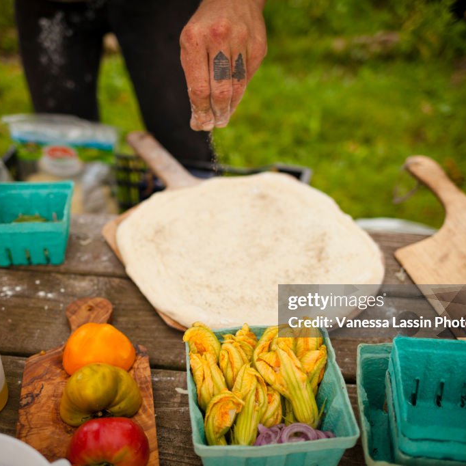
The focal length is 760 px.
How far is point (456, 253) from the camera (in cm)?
89.5
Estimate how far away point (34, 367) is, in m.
0.734
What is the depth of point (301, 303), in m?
0.835
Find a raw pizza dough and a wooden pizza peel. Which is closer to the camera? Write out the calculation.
Raw pizza dough: pixel (240, 249), depth ≈ 91.9 cm
Wooden pizza peel: pixel (165, 174), depth ≈ 105.9 cm
Depths: 91.9 < 105.9
Answer: raw pizza dough
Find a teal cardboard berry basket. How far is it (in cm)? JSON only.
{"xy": [458, 402], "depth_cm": 67.0}
